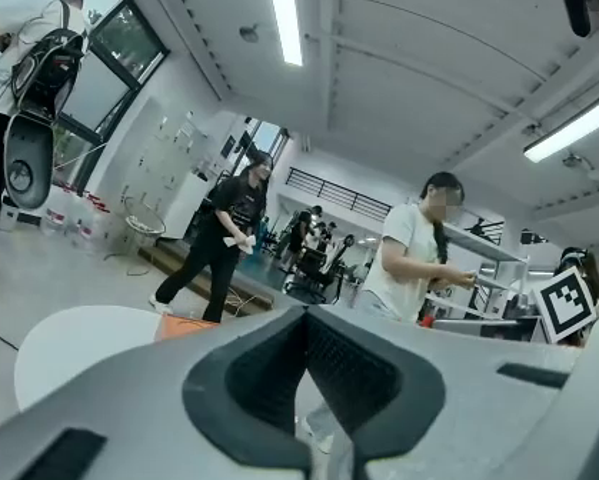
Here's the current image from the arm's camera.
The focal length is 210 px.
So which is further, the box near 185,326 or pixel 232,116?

pixel 232,116

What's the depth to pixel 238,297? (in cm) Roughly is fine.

269

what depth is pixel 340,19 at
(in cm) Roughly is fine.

131

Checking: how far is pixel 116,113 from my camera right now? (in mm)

1964

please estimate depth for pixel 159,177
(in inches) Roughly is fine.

94

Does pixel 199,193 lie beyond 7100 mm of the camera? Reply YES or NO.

NO

